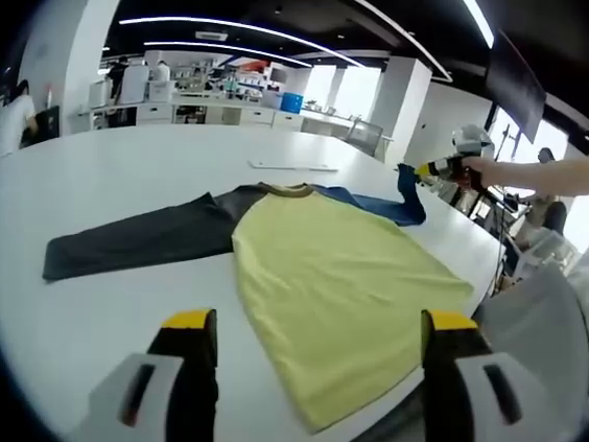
When the spot at (436, 275) and the thin pale strip located at (292, 166) are compared by camera distance, the farther is the thin pale strip located at (292, 166).
When the collar located at (287, 190) and the spot at (225, 69) are compared by camera distance, the farther is the spot at (225, 69).
When the garment located at (329, 278) and the spot at (437, 57) are compared by camera distance, the farther is the spot at (437, 57).
When the white table located at (131, 173) and the spot at (283, 114) are compared by camera distance, the farther is the spot at (283, 114).
When the spot at (342, 133) and the spot at (473, 204) are compared by camera distance, the farther is the spot at (342, 133).
